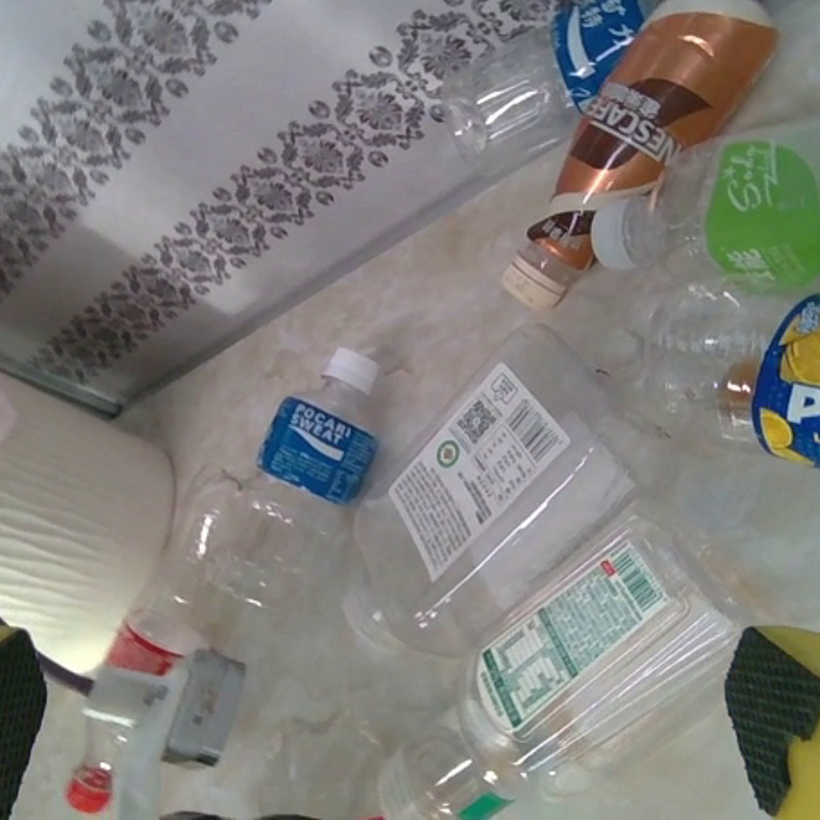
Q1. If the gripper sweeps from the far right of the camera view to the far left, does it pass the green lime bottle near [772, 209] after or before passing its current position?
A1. before

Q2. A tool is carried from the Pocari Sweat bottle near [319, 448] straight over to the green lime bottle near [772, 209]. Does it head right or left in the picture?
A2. right

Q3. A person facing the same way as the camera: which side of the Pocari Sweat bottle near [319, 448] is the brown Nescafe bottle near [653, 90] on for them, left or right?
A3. right

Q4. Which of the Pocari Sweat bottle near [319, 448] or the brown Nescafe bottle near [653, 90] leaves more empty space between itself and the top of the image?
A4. the Pocari Sweat bottle

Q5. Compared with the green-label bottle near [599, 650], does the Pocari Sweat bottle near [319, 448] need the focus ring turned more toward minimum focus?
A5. no

